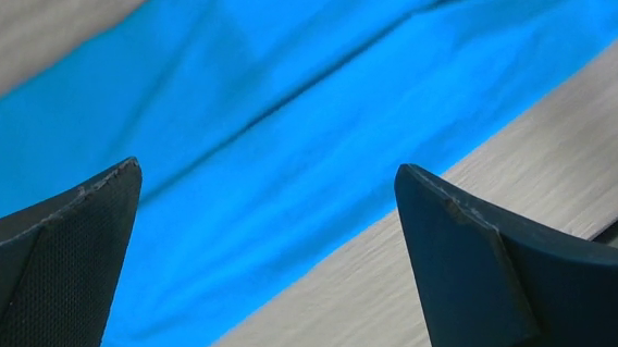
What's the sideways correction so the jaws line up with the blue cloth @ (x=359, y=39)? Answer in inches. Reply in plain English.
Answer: With respect to the gripper tips, the lateral displacement of the blue cloth @ (x=359, y=39) is 2.2 inches right.
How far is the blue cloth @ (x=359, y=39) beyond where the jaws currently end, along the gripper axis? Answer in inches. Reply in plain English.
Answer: Along the gripper's pointing direction, the blue cloth @ (x=359, y=39) lies ahead of the fingertips by 5.4 inches.
